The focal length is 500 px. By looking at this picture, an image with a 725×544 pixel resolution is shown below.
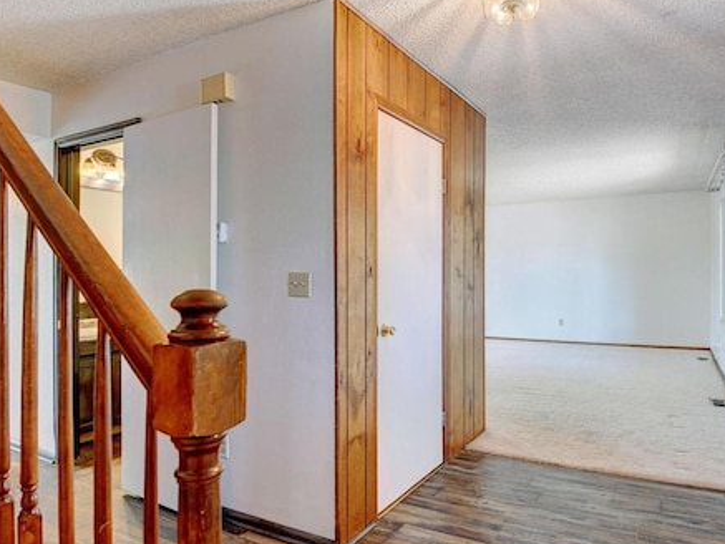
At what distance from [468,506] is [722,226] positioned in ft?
16.7

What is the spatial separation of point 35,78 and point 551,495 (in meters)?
3.78

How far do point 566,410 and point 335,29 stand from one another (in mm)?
3363

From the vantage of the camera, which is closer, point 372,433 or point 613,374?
point 372,433

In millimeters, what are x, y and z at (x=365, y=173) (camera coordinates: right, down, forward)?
(26, -444, 2315)

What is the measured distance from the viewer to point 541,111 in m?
3.61

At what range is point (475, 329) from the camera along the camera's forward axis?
3.43 meters

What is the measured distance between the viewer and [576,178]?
5.97 m

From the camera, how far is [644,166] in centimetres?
530

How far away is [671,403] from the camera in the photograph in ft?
13.3

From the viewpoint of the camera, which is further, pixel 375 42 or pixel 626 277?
pixel 626 277

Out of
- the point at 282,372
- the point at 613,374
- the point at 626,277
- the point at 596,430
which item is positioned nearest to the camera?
the point at 282,372

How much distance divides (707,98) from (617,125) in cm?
72

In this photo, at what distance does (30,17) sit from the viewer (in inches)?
101

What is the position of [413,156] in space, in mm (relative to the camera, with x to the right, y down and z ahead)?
(288, -615, 2716)

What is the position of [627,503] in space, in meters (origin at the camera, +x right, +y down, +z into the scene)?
(1.33, 1.16, 2.31)

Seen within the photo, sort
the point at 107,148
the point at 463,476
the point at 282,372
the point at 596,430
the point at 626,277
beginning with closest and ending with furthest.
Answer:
the point at 282,372, the point at 463,476, the point at 596,430, the point at 107,148, the point at 626,277

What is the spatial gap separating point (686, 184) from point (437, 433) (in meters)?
5.61

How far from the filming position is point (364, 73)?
92.3 inches

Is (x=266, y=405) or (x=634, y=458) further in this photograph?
(x=634, y=458)

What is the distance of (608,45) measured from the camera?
2544 millimetres

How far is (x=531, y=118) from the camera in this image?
12.4ft

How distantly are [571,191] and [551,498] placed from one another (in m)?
5.44
